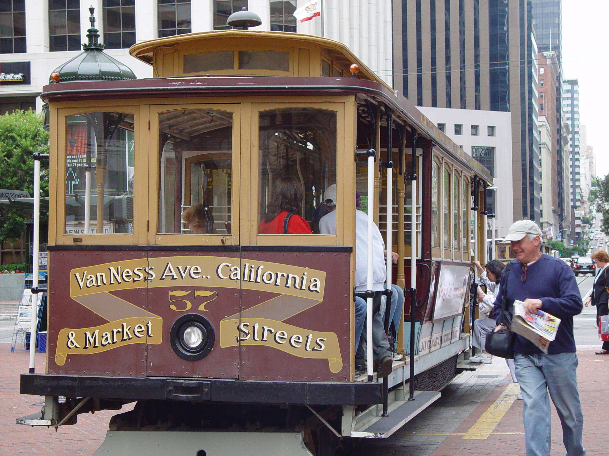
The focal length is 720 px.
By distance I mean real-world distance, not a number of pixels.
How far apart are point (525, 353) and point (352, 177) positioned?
1.70m

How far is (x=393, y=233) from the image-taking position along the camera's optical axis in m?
7.55

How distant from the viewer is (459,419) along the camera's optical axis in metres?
8.11

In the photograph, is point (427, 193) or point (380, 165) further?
point (427, 193)

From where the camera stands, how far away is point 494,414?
8227 millimetres

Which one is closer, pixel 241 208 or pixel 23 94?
pixel 241 208

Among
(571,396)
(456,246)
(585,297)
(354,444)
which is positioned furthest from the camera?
(585,297)

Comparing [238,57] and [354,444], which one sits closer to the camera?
[238,57]

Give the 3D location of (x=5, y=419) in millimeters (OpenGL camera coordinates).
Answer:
(-3289, -2105, -7906)

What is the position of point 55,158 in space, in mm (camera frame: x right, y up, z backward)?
(-1820, 513, -5266)

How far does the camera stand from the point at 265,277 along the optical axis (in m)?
4.88

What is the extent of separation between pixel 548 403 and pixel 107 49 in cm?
3223

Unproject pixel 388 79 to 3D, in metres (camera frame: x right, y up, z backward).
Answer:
(6.07, 10.81, -52.28)

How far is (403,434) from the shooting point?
7391 mm

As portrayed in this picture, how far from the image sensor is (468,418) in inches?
318

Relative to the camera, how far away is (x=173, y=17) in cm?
3322

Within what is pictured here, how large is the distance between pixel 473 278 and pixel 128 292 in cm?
629

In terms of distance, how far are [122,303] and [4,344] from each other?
11.8m

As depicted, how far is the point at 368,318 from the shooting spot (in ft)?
15.6

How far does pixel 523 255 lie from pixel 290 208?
1638mm

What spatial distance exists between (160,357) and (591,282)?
51146 millimetres

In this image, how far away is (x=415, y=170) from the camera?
6.84 metres

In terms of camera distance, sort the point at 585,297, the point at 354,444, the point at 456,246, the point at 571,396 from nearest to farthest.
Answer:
the point at 571,396
the point at 354,444
the point at 456,246
the point at 585,297
